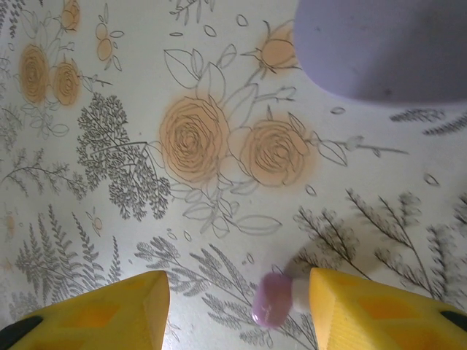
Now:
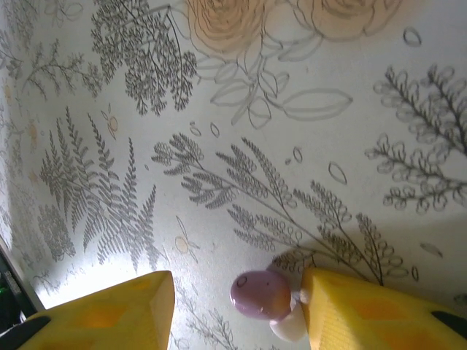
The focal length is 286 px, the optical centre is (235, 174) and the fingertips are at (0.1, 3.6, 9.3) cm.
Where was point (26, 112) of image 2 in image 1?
[3, 204]
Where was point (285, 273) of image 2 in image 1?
[250, 346]
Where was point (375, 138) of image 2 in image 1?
[298, 250]
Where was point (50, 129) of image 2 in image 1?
[31, 222]
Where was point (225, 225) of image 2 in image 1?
[201, 310]
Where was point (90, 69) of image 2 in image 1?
[75, 177]
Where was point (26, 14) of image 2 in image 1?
[10, 123]
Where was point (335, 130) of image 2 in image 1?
[273, 243]
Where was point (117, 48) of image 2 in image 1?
[102, 165]
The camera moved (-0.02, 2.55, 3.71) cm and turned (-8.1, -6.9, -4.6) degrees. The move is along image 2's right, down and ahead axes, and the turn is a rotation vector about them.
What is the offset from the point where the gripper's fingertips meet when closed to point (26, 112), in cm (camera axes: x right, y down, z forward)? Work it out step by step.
Match in image 1: (3, 204)
Lens distortion: small
Without the rotation = (3, 204) rotated by (8.1, 6.9, 4.6) degrees = (55, 147)
Disparity in y = 147 - 112 = 35 px
Pixels from centre = 147 - 174 = -27 px
Depth = (focal length * move down - pixels from centre * move ahead) / disparity = (286 * 2.55 - (-27) * 3.71) / 35 = (729.3 - (-100.17)) / 35 = 829.47 / 35 = 23.7 cm
Right of the camera: about -17.6 cm
Down from the camera: about -5.2 cm
From the fingertips = (right, down, depth) - fingertips = (-17.6, -5.2, 23.7) - (0.1, 3.6, 9.3) = (-17.7, -8.8, 14.4) cm
Between the fingers? no
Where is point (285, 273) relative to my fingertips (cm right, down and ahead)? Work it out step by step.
Match in image 1: (250, 346)
Lens distortion: small, but there's too little parallax to triangulate reliably
Depth: about 9.9 cm
Right of the camera = (x - centre x) * depth / focal length = (285 - 235) * 9.9 / 286 = 1.7 cm
Down from the camera = (y - centre y) * depth / focal length = (273 - 174) * 9.9 / 286 = 3.4 cm
From the fingertips = (right, down, depth) - fingertips = (1.7, 3.4, 9.9) - (0.1, 3.6, 9.3) = (1.6, -0.2, 0.6) cm
Between the fingers? maybe
